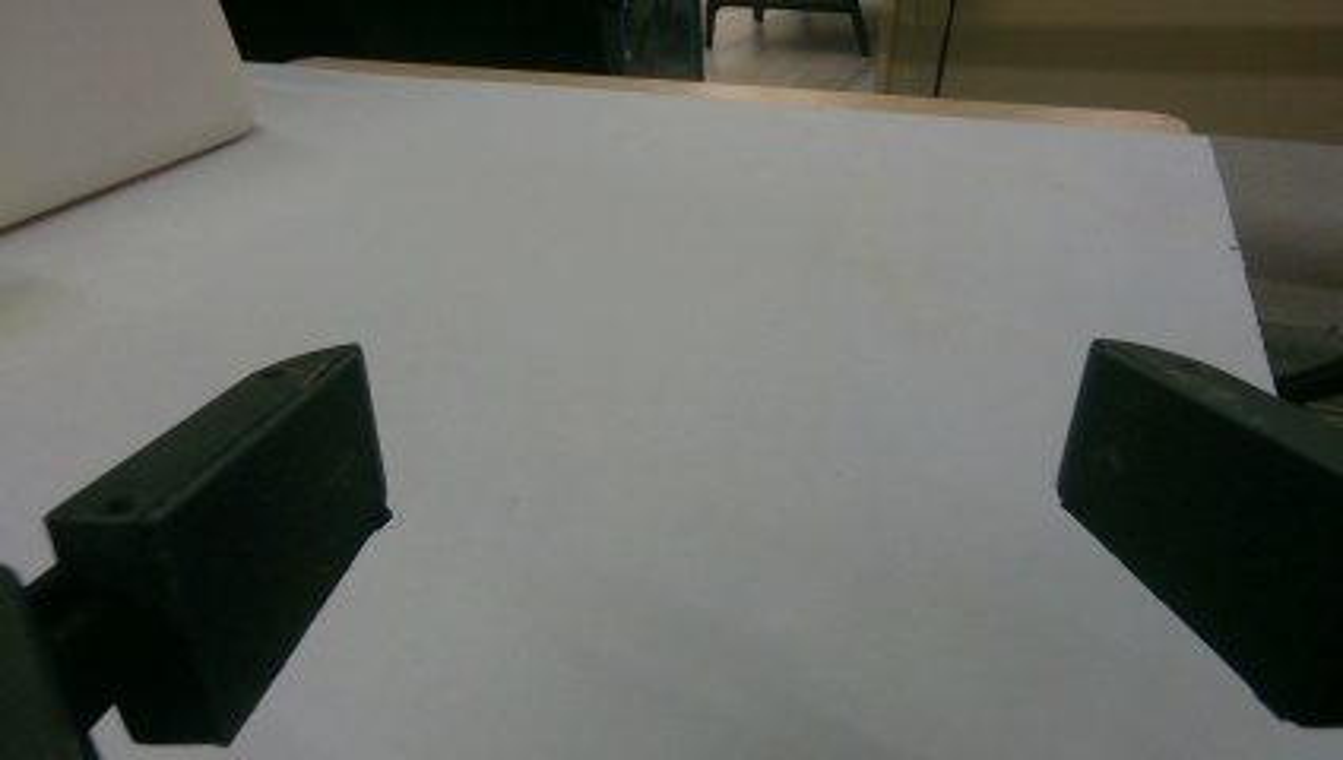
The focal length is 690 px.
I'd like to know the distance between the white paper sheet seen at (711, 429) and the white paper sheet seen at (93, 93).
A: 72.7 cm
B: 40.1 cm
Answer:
B: 40.1 cm
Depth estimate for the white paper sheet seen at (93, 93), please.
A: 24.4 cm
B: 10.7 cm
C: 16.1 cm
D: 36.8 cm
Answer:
D: 36.8 cm
